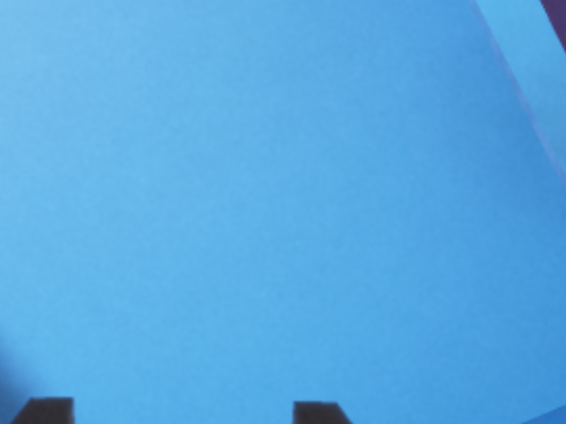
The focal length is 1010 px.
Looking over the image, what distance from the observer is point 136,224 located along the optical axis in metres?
0.209

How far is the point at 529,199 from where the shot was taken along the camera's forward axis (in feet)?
0.678

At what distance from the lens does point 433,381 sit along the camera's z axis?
0.225 metres

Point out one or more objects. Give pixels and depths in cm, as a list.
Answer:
- tray (145, 191): 20.6 cm

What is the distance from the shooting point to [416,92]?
19.7 centimetres
